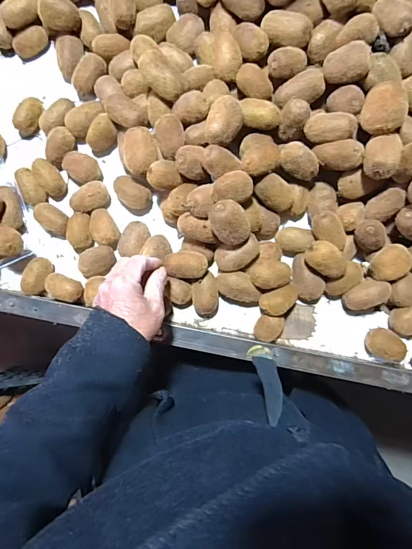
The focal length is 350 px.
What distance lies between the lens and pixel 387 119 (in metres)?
0.421

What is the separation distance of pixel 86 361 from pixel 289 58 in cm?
45.9

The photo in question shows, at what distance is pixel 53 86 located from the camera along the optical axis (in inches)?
21.80

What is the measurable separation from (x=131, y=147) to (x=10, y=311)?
0.296m

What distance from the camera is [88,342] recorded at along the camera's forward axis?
38.7 centimetres

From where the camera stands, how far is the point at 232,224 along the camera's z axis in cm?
43.3

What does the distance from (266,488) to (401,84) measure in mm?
476

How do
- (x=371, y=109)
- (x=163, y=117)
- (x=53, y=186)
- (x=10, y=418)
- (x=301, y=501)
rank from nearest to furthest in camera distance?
(x=301, y=501) → (x=10, y=418) → (x=371, y=109) → (x=163, y=117) → (x=53, y=186)

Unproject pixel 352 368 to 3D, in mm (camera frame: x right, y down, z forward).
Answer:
(206, 132, 500)

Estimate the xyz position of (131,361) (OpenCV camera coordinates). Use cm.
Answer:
(-8.2, 9.5, 38.8)

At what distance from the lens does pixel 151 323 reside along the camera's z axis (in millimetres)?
412

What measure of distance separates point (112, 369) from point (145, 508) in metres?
0.178

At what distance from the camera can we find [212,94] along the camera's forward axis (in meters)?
0.475

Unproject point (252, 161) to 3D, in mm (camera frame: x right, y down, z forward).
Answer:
(59, -144, 446)

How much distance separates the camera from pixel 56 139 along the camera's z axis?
514 mm

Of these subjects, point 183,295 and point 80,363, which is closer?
point 80,363

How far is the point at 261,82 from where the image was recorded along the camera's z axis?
481 mm

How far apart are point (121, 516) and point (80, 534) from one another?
23mm

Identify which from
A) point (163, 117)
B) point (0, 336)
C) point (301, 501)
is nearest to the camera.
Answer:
point (301, 501)

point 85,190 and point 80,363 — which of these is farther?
point 85,190

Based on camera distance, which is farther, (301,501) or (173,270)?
(173,270)

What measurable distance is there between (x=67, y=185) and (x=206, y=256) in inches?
9.72

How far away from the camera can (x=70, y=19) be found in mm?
504
